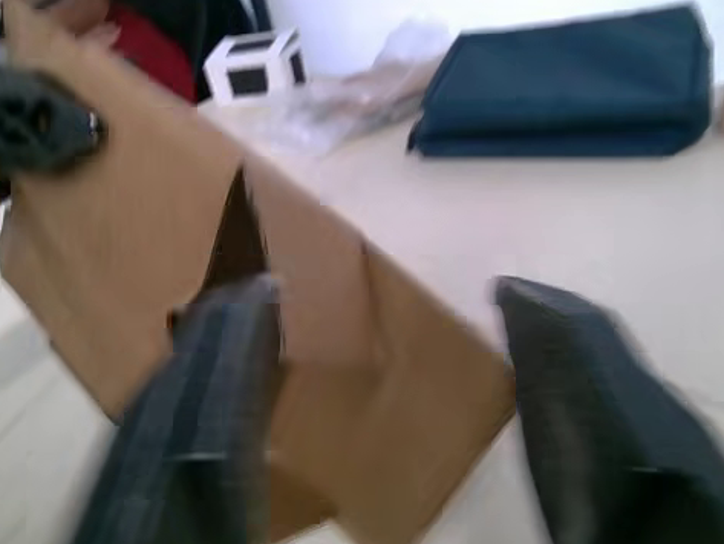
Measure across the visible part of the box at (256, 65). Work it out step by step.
Physical span ≈ 13.6 cm
Opposite edges: (205, 74), (302, 57)
Apparent span = sqrt((302 - 205)^2 + (74 - 57)^2) = 98 px
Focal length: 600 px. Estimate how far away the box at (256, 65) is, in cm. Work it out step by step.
Depth = focal length * physical span / apparent span = 600 * 13.6 / 98 = 83.3 cm
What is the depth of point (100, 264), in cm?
16.9
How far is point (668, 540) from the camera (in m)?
0.064
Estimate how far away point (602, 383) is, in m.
0.068
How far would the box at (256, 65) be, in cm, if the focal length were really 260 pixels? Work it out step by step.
Depth = focal length * physical span / apparent span = 260 * 13.6 / 98 = 36.1 cm
